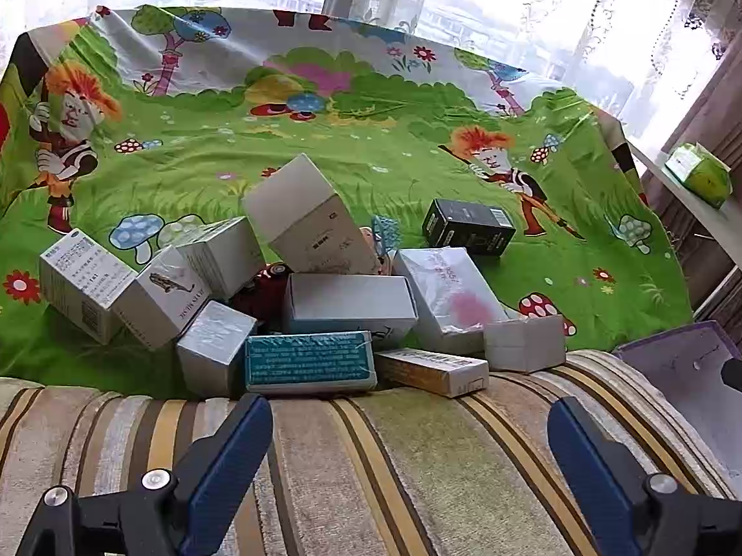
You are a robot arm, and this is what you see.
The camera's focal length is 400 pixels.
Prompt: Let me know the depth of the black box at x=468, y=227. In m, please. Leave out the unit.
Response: 0.373

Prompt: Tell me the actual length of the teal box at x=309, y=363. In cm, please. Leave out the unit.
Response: 7.0

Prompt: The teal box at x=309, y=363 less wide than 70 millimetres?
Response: yes

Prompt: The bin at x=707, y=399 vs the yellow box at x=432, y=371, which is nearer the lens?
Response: yellow box

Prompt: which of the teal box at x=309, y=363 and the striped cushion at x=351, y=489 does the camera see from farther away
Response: teal box

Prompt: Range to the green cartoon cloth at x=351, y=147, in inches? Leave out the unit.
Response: 19.5

